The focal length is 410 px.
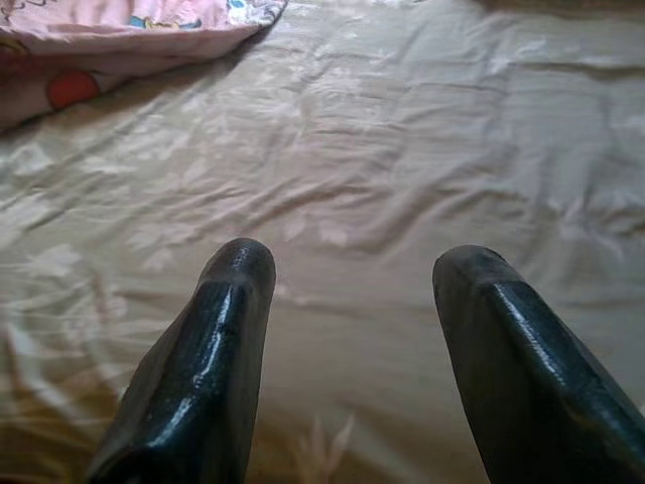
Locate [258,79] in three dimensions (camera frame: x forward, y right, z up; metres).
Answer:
(0.622, -0.095, 0.250)

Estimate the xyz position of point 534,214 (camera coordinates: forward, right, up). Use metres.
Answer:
(0.420, 0.225, 0.029)

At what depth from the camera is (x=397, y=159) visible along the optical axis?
0.487 meters

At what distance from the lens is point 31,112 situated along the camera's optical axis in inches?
21.22

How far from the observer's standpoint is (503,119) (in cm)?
53.7

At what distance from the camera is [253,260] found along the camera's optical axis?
0.296ft

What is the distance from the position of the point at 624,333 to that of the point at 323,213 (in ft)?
0.955

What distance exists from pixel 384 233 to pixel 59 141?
0.432 m

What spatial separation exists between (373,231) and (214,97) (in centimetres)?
33.9

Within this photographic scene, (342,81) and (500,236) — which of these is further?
(342,81)

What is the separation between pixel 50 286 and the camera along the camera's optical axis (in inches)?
15.04

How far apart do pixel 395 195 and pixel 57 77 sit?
489 millimetres

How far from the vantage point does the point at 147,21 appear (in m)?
0.695

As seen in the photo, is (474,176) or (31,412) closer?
(31,412)

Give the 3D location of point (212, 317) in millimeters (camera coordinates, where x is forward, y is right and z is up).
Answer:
(66, -17, -12)

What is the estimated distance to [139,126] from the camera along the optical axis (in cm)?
54.5

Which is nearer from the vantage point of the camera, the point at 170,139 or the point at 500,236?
the point at 500,236

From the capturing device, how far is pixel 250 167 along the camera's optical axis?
1.592 feet

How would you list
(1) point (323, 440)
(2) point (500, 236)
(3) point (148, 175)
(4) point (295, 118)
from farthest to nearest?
(4) point (295, 118), (3) point (148, 175), (2) point (500, 236), (1) point (323, 440)

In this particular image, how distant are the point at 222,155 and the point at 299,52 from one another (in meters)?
0.283

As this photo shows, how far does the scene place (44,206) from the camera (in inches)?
17.63

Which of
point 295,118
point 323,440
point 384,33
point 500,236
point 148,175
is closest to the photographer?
point 323,440

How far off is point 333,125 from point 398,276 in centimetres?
25.2
